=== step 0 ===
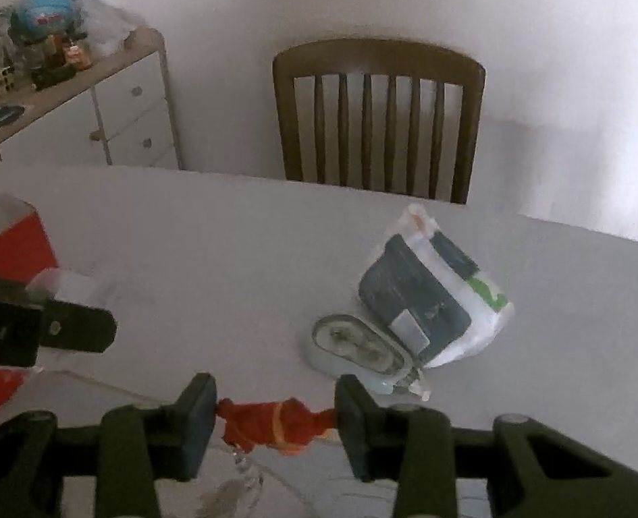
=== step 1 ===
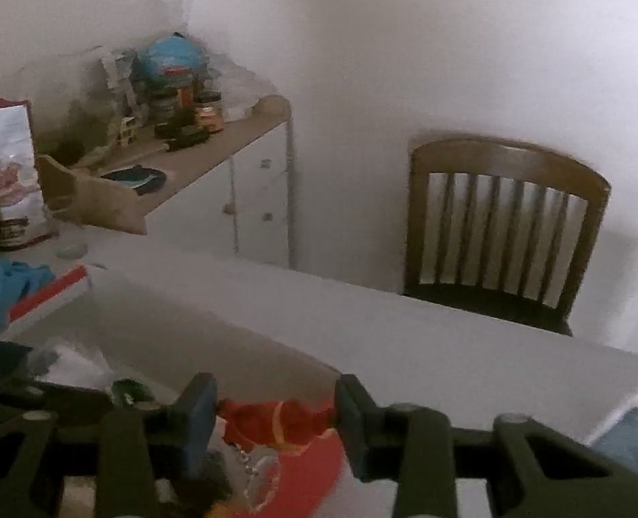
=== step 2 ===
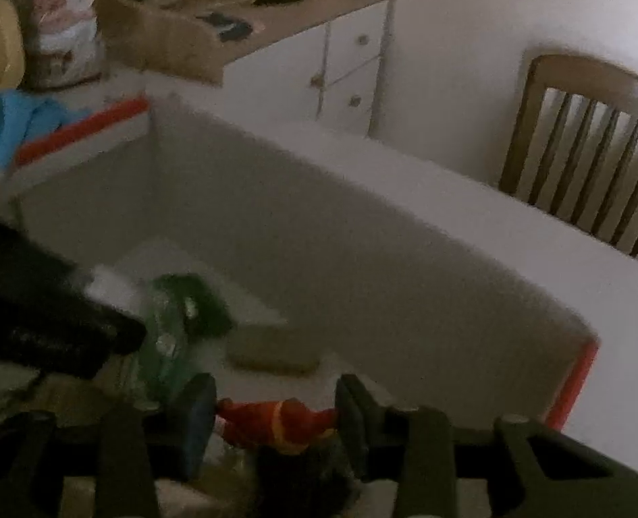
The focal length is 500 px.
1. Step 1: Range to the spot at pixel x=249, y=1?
1.086 metres
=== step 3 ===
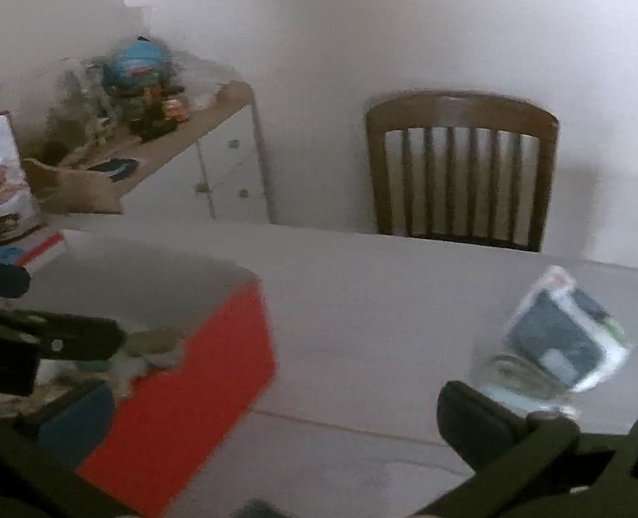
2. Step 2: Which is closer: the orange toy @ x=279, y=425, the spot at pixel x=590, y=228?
the orange toy @ x=279, y=425
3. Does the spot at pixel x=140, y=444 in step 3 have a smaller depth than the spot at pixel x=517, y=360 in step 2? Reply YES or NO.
NO
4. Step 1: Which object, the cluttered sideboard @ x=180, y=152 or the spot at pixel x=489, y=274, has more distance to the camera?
the spot at pixel x=489, y=274
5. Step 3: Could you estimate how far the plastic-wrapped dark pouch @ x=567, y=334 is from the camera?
0.390 metres
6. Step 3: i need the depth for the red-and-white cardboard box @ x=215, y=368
0.363 metres
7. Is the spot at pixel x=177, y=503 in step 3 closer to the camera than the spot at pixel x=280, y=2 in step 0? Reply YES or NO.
YES
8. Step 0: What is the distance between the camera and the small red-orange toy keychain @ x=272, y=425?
0.136 metres
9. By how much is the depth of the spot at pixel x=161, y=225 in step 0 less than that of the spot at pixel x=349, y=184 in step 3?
0.852 metres
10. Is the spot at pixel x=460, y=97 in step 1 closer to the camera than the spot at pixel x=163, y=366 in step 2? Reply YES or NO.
NO
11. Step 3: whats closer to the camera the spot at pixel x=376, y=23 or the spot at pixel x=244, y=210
the spot at pixel x=376, y=23
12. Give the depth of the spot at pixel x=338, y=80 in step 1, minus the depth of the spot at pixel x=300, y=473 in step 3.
0.766 metres
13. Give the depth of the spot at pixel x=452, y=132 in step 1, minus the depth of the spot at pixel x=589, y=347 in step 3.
0.724 metres
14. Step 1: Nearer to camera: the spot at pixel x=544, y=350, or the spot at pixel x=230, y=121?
the spot at pixel x=544, y=350
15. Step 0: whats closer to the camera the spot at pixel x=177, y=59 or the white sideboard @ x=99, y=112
the white sideboard @ x=99, y=112
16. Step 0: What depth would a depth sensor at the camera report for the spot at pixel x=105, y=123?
0.957 metres
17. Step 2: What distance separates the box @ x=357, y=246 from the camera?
0.236 metres
